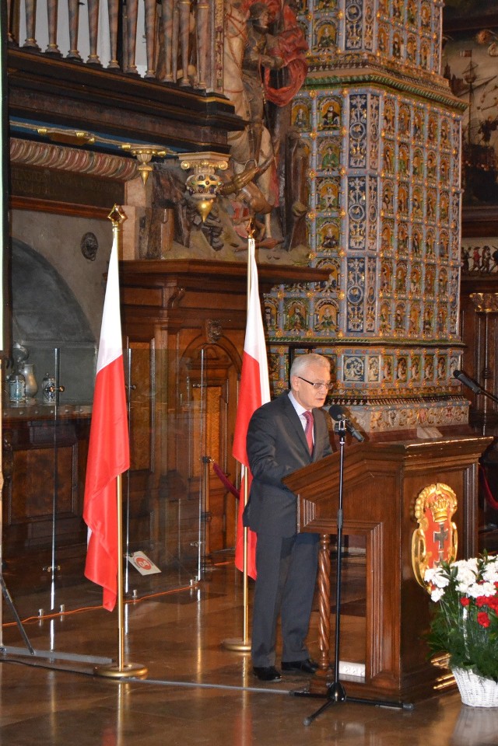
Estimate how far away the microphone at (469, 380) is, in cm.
1128.8
